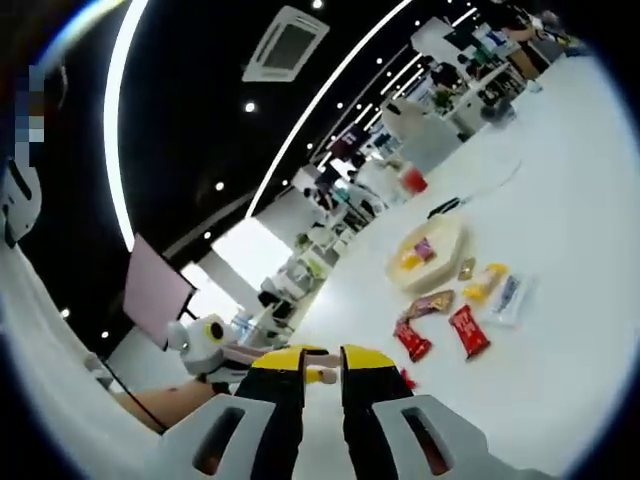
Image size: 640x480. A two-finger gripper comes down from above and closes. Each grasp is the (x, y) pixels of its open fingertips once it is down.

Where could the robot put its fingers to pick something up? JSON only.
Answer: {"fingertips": [[453, 340], [482, 317]]}

